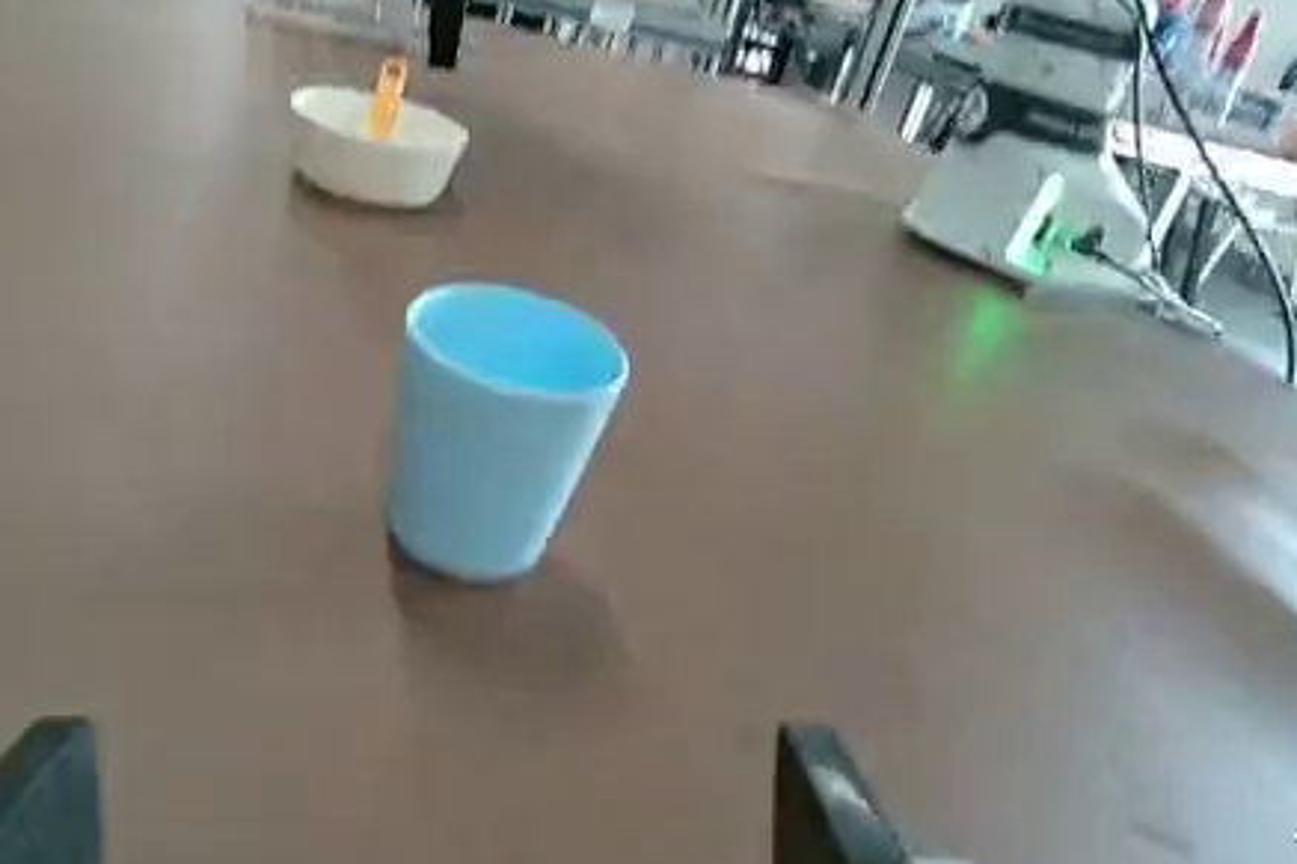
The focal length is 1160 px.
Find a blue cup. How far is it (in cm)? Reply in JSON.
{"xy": [494, 479], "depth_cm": 37.2}
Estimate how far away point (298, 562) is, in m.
0.392
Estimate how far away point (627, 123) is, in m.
1.177
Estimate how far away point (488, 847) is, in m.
0.301
